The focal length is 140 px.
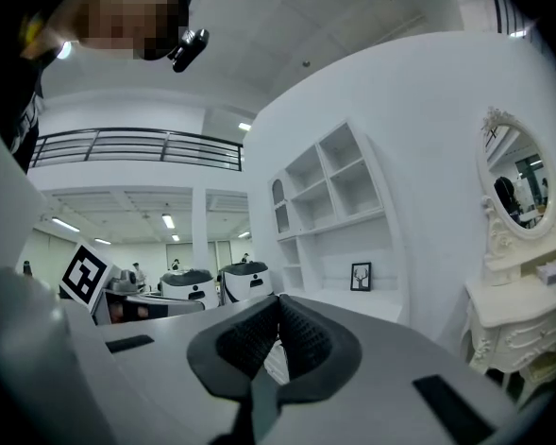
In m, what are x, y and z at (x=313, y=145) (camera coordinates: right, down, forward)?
(0.295, -0.641, 1.084)

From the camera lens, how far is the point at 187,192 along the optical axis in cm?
232.2

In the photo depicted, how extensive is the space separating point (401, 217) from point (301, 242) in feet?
2.598

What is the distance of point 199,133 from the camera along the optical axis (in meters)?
2.858

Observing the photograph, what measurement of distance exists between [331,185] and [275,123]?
5.685ft

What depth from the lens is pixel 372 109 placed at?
0.861 metres

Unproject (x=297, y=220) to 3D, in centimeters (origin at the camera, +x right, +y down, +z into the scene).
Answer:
(18.0, -1.7, 128.8)

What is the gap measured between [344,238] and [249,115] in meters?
4.144

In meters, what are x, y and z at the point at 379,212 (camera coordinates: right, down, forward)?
(0.563, -0.059, 0.702)

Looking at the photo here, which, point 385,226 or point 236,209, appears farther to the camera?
point 236,209

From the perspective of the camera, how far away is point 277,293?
74.13 inches

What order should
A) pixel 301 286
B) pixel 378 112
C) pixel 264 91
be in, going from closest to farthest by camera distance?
pixel 378 112
pixel 301 286
pixel 264 91

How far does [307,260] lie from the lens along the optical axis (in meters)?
1.215

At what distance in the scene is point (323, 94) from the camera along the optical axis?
4.068 feet

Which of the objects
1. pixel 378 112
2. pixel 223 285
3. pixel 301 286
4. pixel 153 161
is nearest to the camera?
pixel 378 112

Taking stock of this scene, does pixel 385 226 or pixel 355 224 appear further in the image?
pixel 355 224

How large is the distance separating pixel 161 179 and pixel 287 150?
6.699 feet

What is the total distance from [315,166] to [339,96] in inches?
30.44

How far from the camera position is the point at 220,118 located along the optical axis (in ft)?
10.957

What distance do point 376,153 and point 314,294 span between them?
1.227 m

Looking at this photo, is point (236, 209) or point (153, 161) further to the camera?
point (236, 209)

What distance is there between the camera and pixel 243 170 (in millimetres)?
2982

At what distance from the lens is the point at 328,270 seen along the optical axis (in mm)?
1240
